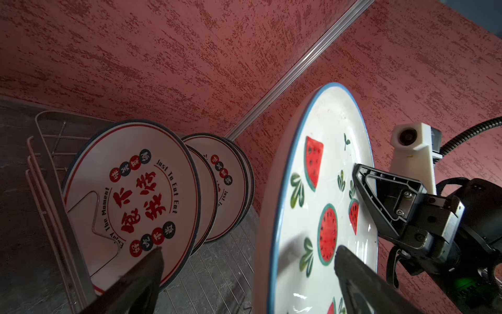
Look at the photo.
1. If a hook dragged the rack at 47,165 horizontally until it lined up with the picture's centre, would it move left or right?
Right.
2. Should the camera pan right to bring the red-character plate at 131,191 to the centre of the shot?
No.
